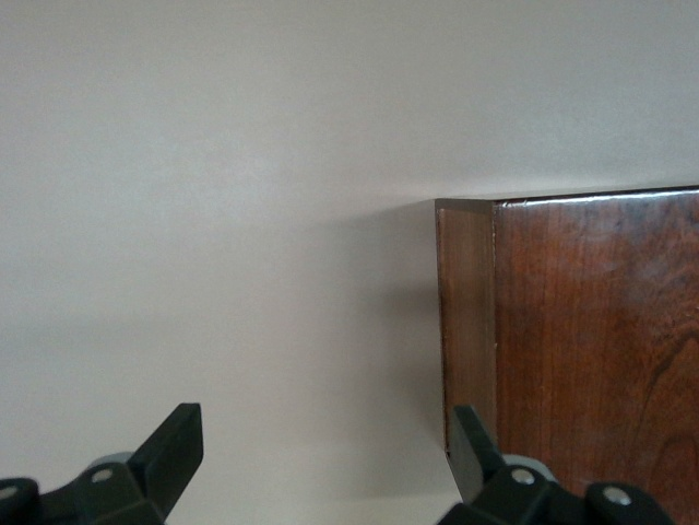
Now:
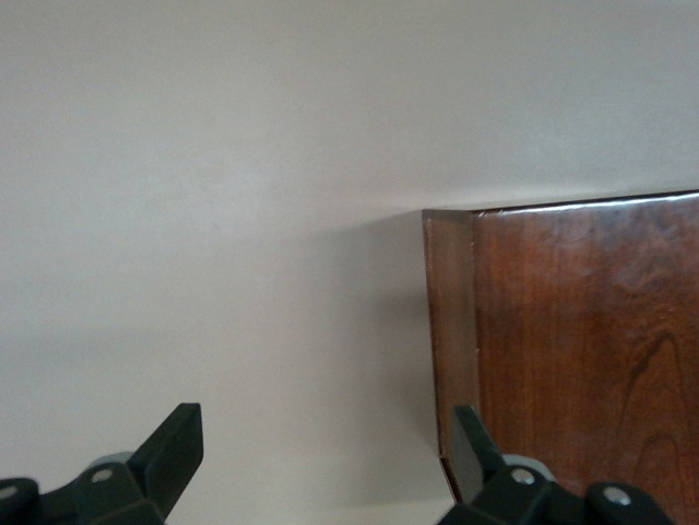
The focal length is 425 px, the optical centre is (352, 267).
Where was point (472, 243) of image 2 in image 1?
[493, 234]
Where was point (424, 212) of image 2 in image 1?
[437, 202]
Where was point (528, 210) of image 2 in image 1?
[553, 201]
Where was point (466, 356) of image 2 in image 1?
[482, 350]
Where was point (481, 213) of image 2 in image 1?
[504, 203]
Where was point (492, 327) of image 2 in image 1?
[511, 322]
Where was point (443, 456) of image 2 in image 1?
[449, 452]
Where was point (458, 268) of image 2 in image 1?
[475, 260]
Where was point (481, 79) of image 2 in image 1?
[499, 64]
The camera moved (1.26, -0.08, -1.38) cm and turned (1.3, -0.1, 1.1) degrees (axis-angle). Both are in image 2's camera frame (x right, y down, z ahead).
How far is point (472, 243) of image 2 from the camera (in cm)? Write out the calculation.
Same point in image 1: (493, 234)
Lens distortion: small
With the camera's turn undone = (493, 234) rotated by (-1.3, 0.1, -1.1) degrees = (493, 241)
Disparity in x = 493 - 472 = 21 px
Pixels from centre = 493 - 352 = 141 px
Depth = (focal length * move right - pixels from centre * move ahead) / disparity = (425 * 1.26 - 141 * (-1.38)) / 21 = (535.5 - (-194.58)) / 21 = 730.08 / 21 = 34.8 cm
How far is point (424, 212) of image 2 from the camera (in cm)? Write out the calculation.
Same point in image 1: (437, 202)
Lens distortion: small
With the camera's turn undone = (437, 202) rotated by (-1.3, 0.1, -1.1) degrees = (436, 210)
Disparity in x = 436 - 424 = 12 px
Pixels from centre = 436 - 352 = 84 px
Depth = (focal length * move right - pixels from centre * move ahead) / disparity = (425 * 1.26 - 84 * (-1.38)) / 12 = (535.5 - (-115.92)) / 12 = 651.42 / 12 = 54.3 cm
